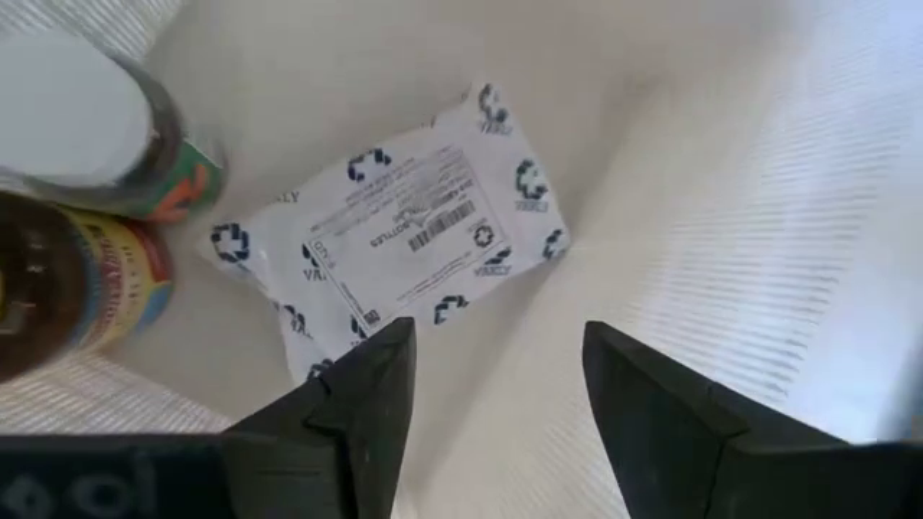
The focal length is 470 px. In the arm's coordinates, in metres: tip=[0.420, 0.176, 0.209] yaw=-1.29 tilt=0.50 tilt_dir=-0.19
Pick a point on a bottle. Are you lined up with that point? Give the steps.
Bottle: at (104, 153)
Where the gripper would land: (410, 320)
Gap right in the picture ≈ -0.122 m
Gap up in the picture ≈ 0.063 m
Picture right, in the arm's axes = (cos(yaw), sin(yaw)) = (cos(-1.29), sin(-1.29)) = (0.277, -0.961)
Picture up, in the arm's axes = (-sin(yaw), cos(yaw)) = (0.961, 0.277)
Move = gap right × picture right + gap up × picture up = -0.122 × (0.277, -0.961) + 0.063 × (0.961, 0.277) = (0.027, 0.135) m
Goal = tip + move = (0.420, 0.176) + (0.027, 0.135) = (0.447, 0.311) m
Distance to move = √(0.027² + 0.135²) = 0.138 m
Lined up (within 0.02 m)? 0.138 ≥ 0.02, so no
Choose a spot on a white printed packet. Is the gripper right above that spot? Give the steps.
White printed packet: at (424, 218)
Where the gripper would land: (410, 320)
Gap right in the picture ≈ 0.001 m
Gap up in the picture ≈ 0.056 m
Picture right, in the arm's axes = (cos(yaw), sin(yaw)) = (cos(-1.29), sin(-1.29)) = (0.277, -0.961)
Picture up, in the arm's axes = (-sin(yaw), cos(yaw)) = (0.961, 0.277)
Move = gap right × picture right + gap up × picture up = 0.001 × (0.277, -0.961) + 0.056 × (0.961, 0.277) = (0.054, 0.015) m
Goal = tip + move = (0.420, 0.176) + (0.054, 0.015) = (0.474, 0.191) m
Distance to move = √(0.054² + 0.015²) = 0.056 m
Lined up (within 0.02 m)? 0.056 ≥ 0.02, so no
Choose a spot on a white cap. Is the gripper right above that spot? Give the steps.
White cap: at (75, 108)
Where the gripper would land: (410, 320)
Gap right in the picture ≈ -0.129 m
Gap up in the picture ≈ 0.077 m
Picture right, in the arm's axes = (cos(yaw), sin(yaw)) = (cos(-1.29), sin(-1.29)) = (0.277, -0.961)
Picture up, in the arm's axes = (-sin(yaw), cos(yaw)) = (0.961, 0.277)
Move = gap right × picture right + gap up × picture up = -0.129 × (0.277, -0.961) + 0.077 × (0.961, 0.277) = (0.038, 0.145) m
Goal = tip + move = (0.420, 0.176) + (0.038, 0.145) = (0.458, 0.321) m
Distance to move = √(0.038² + 0.145²) = 0.150 m
Lined up (within 0.02 m)? 0.150 ≥ 0.02, so no
